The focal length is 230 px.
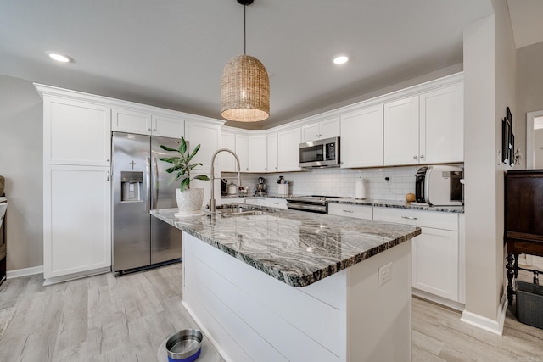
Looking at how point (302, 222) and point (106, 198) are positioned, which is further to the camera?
point (106, 198)

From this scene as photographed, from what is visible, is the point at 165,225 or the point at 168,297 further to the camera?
the point at 165,225

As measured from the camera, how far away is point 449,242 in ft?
6.95

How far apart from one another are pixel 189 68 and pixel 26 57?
63.2 inches

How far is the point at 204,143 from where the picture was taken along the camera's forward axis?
3787mm

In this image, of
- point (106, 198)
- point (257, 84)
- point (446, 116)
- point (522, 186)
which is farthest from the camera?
point (106, 198)

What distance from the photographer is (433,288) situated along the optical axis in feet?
7.35

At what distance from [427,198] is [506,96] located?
1232 mm

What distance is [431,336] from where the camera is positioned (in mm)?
1792

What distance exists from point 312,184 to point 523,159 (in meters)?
2.82

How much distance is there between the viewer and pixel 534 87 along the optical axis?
2.89 meters

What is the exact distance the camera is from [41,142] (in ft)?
10.2

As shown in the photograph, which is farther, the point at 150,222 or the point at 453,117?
the point at 150,222

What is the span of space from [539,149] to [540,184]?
5.35 meters

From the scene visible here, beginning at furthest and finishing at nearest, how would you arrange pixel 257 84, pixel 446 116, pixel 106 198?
pixel 106 198, pixel 446 116, pixel 257 84

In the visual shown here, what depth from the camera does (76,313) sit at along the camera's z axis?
214cm

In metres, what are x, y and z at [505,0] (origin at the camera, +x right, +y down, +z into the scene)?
(2.10, -1.63, 2.10)

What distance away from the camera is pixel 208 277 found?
1803 mm

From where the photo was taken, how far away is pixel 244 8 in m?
1.75

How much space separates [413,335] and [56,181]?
154 inches

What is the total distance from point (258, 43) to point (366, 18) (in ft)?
3.09

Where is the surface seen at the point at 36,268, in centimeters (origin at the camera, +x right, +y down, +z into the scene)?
(-308, 115, 307)

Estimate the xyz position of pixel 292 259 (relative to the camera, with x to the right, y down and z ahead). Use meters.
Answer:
(0.07, 0.26, 0.77)
